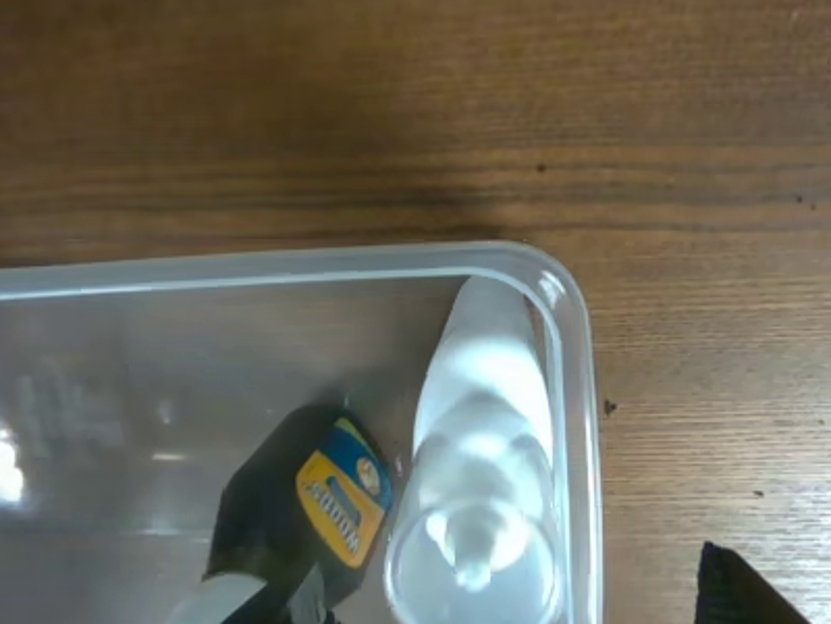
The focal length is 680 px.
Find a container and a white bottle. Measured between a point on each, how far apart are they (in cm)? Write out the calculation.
Container: at (59, 398), depth ≈ 27.0 cm
White bottle: at (470, 560), depth ≈ 12.4 cm
Offset in the image plane ≈ 17.0 cm
Depth offset = 27.0 − 12.4 = 14.6 cm
Straight-line distance = √(offset in the image plane² + depth offset²) = √(17.0² + 14.6²) = 22.4 cm
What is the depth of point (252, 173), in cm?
24.1
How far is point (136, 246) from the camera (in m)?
0.25
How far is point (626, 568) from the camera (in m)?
0.27
